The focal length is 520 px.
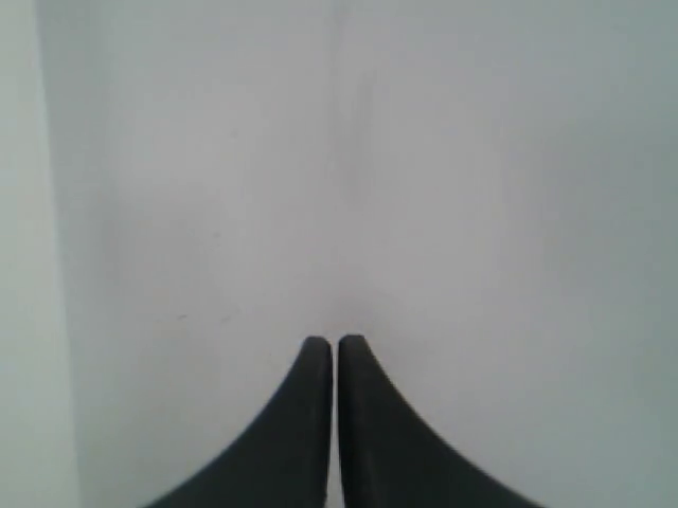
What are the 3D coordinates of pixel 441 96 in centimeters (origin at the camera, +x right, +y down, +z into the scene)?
(6.5, -8.4, 32.7)

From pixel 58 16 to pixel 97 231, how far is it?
15.2 centimetres

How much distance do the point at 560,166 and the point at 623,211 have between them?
0.045 m

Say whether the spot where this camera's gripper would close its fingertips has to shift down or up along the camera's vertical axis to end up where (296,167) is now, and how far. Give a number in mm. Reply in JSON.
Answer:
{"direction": "up", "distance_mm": 73}

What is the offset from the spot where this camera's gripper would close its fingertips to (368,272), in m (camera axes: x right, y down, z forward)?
(0.020, -0.006, 0.211)

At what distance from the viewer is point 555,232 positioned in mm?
320

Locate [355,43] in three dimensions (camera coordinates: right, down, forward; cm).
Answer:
(1.2, -12.0, 33.4)

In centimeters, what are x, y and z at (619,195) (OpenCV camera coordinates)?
(16.9, -2.2, 31.5)

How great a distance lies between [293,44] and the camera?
1.113 feet

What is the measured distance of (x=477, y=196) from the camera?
1.064 ft

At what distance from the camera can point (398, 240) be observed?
329 mm

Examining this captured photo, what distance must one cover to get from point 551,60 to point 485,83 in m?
0.040

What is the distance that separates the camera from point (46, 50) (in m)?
0.364

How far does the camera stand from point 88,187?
358 millimetres

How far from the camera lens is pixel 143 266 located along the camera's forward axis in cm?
35.2

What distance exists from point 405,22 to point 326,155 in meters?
0.096

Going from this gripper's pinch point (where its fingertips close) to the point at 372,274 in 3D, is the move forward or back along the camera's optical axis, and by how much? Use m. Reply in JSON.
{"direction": "forward", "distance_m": 0.211}

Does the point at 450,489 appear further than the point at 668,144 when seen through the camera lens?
No

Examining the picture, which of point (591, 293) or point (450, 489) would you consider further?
point (591, 293)

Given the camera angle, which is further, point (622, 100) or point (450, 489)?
point (622, 100)

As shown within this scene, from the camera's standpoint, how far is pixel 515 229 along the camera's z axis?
0.322m

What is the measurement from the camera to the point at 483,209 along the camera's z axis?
324 mm

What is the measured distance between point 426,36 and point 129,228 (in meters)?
0.231

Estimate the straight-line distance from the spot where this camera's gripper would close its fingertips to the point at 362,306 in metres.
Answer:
0.213
